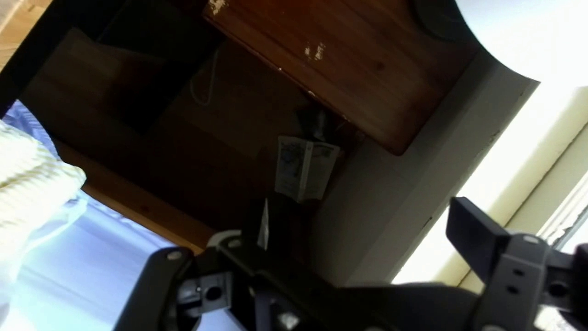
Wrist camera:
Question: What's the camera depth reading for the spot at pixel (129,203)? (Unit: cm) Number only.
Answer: 61.1

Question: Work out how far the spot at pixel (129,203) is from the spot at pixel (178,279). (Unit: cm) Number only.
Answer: 57.9

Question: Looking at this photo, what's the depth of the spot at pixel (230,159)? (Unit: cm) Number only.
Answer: 109.3

